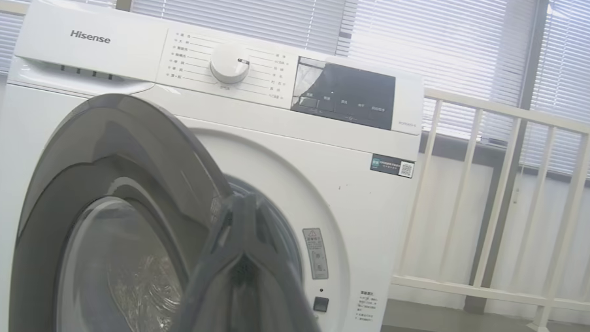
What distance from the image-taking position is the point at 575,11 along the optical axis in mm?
1327

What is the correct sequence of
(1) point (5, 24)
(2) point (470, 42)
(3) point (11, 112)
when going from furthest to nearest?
(2) point (470, 42), (1) point (5, 24), (3) point (11, 112)

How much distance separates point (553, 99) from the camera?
4.440ft

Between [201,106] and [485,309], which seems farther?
[485,309]

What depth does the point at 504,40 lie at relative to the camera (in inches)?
51.33

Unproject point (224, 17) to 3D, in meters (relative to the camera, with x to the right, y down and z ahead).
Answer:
(-0.253, -0.535, 1.120)

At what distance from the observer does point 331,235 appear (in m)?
0.47

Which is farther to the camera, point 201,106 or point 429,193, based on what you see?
point 429,193

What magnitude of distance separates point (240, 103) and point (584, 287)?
1.56 metres

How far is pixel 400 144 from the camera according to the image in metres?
0.47

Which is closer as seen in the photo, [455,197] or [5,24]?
[5,24]

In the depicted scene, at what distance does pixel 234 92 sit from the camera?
0.41 metres

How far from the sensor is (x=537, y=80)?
1.34 m

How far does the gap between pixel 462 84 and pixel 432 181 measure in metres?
0.39

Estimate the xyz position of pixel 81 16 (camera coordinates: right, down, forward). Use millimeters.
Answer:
(-280, -197, 380)

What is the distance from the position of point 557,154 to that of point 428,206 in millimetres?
483

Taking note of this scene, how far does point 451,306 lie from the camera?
1.53 m

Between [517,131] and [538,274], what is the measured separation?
564 millimetres

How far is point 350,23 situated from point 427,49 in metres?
0.31

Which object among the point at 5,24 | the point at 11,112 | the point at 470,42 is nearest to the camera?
the point at 11,112

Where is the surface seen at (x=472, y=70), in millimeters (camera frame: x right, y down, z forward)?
(672, -366, 1299)

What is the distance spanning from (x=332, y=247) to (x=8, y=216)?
1.449 ft

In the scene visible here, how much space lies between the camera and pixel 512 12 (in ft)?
4.25
